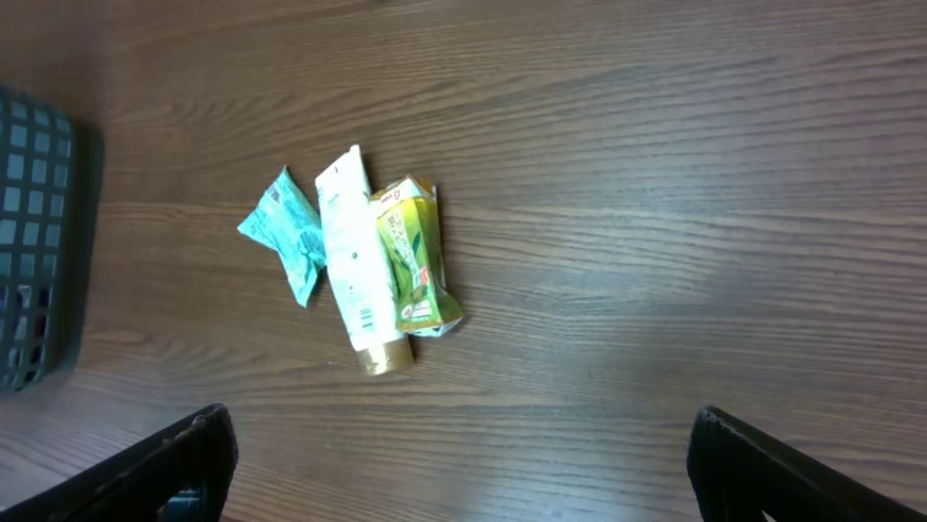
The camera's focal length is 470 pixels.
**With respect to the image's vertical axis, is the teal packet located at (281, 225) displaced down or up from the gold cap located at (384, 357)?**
up

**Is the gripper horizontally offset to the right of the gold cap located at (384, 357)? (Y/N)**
Y

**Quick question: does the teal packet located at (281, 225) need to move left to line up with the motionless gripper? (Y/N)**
N

